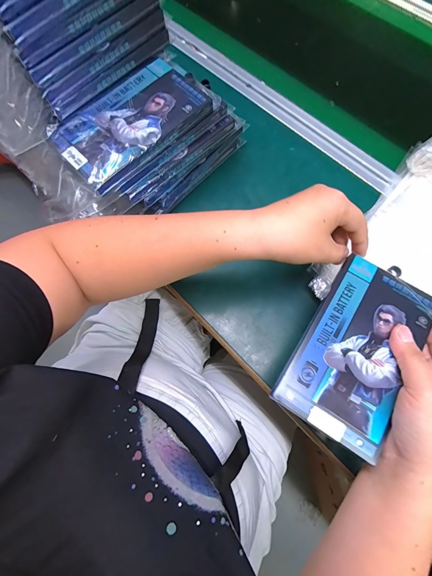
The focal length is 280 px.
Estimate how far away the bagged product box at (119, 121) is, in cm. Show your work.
Endpoints: (72, 167), (189, 81)
Actual size: about 16.2 cm
Apparent size = sqrt((189 - 72)^2 + (167 - 81)^2) = 145 px
Depth = focal length * actual size / apparent size = 280 * 16.2 / 145 = 31.3 cm
